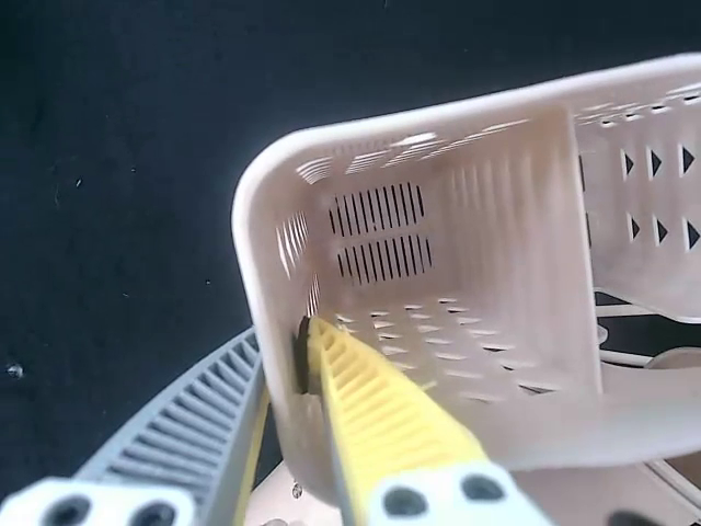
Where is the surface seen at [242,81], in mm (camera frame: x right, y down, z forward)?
(-48, -88, 252)

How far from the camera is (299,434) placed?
10.9 cm

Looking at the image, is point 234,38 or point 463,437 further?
point 234,38

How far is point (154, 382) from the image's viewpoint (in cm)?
25.6

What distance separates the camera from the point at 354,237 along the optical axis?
0.232 meters

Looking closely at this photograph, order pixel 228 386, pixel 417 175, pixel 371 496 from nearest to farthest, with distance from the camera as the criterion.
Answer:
pixel 371 496
pixel 228 386
pixel 417 175

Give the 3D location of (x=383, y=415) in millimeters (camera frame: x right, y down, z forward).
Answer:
(9, 30, 93)

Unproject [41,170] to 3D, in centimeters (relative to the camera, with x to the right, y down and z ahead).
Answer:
(-15.1, -4.3, 25.4)

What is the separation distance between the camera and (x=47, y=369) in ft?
0.837

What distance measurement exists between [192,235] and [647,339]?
235 millimetres

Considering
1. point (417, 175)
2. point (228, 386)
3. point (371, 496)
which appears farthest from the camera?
point (417, 175)

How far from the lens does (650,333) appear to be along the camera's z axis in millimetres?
250

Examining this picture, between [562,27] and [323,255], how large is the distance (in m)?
0.167

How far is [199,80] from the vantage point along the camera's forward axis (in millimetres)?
253

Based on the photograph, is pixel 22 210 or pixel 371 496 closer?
pixel 371 496

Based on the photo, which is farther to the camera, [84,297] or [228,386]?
[84,297]

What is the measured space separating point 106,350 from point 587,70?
28.2 centimetres

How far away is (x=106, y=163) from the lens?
0.832 ft

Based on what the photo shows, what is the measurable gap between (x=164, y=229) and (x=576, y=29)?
23.1cm

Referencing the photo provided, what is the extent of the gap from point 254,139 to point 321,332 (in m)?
0.152

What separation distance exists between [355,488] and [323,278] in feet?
0.500

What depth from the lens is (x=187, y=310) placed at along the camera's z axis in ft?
0.838

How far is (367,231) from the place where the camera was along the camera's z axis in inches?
9.12
